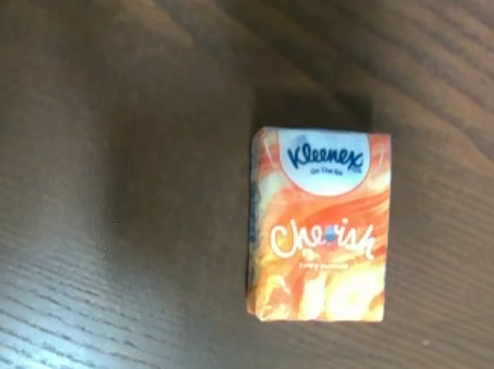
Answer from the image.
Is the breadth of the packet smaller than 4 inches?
yes
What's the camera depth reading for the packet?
7.4 inches
